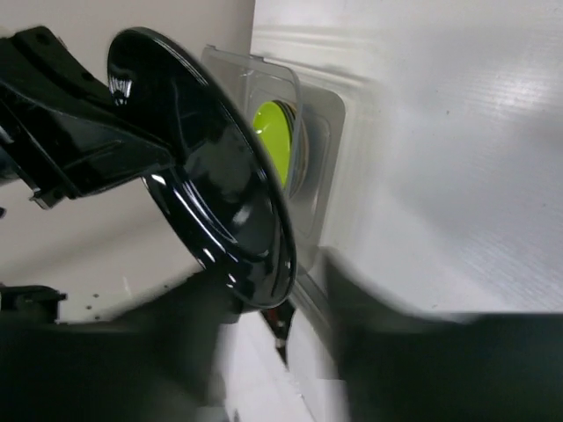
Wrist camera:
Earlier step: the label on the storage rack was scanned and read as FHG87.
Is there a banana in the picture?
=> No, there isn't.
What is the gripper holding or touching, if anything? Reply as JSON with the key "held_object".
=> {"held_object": "shiny black plate"}
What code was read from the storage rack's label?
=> The storage rack's label was read as FHG87.
What distance separates the bin @ [321, 177] from the camera (millimeters)?
=> Roughly 477 millimetres.
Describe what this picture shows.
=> A black gripper holds a shiny black plate above a pale surface, with a bin containing a bright green round dish and other dishes behind it.
